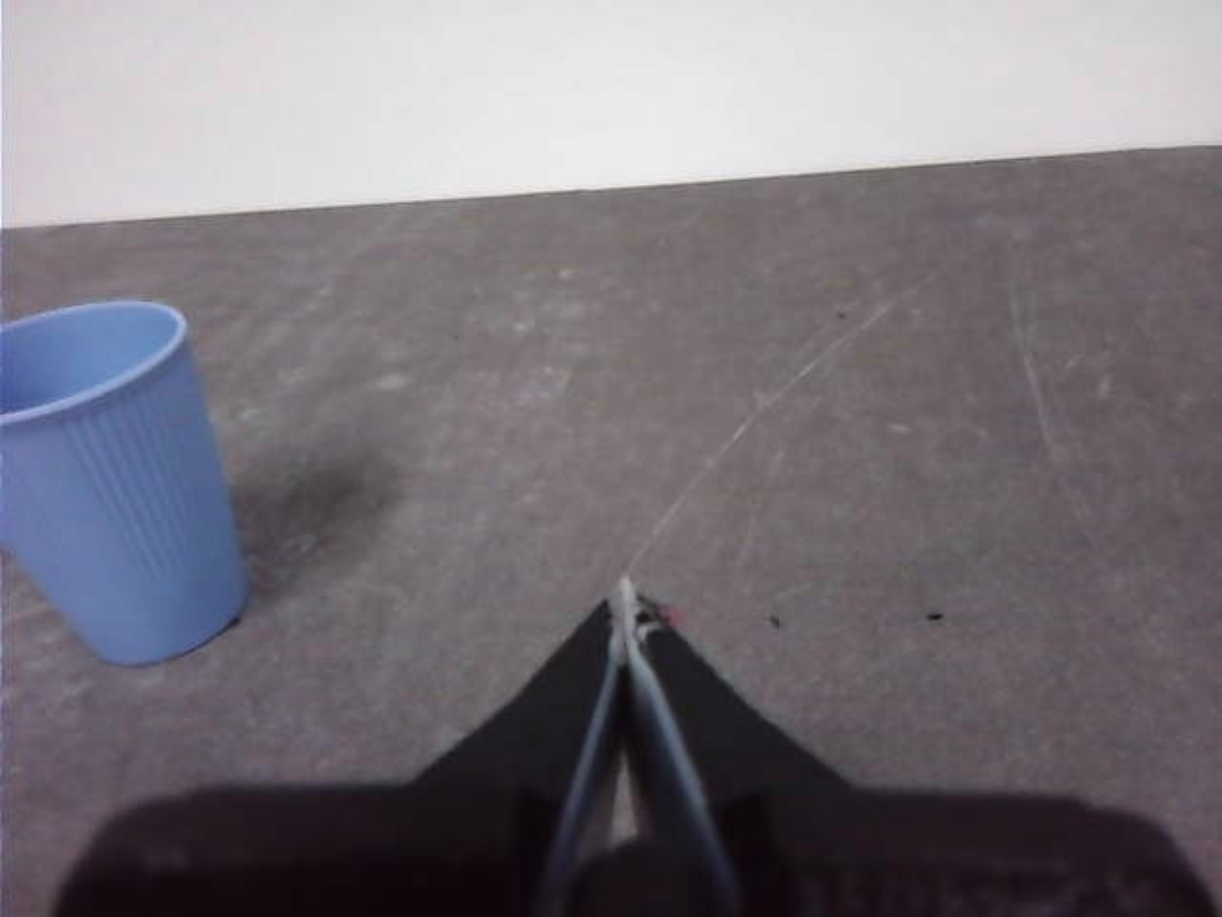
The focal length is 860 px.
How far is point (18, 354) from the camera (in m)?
0.282
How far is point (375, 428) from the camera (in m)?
0.428
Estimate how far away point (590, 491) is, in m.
0.367
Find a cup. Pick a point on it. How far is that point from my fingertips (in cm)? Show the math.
Where the fingertips would meet: pixel (625, 621), depth ≈ 13.4 cm
Cup: pixel (107, 480), depth ≈ 25.4 cm
Forward = object depth − fingertip depth = 25.4 − 13.4 = 12.0 cm
Right of the fingertips ≈ -15.2 cm
Down from the fingertips ≈ -1.9 cm
Straight-line distance = √(forward² + right² + down²) = √(12.0² + (-15.2)² + (-1.9)²) = 19.5 cm
